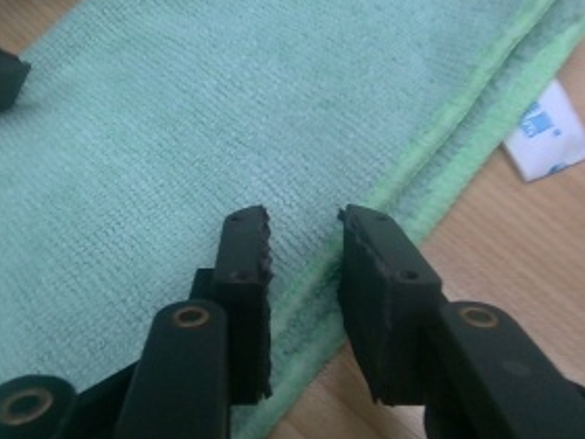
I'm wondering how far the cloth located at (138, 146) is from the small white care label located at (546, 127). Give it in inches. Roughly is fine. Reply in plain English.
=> I get 4 in.
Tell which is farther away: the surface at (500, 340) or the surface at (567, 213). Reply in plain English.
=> It would be the surface at (567, 213).
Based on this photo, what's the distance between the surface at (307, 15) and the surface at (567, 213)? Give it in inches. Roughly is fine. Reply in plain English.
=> I'd say 4 in.
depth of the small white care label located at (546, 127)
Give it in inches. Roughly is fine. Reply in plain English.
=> I'd estimate 5 in.
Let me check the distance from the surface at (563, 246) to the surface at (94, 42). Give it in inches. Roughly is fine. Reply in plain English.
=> Somewhere around 6 in.
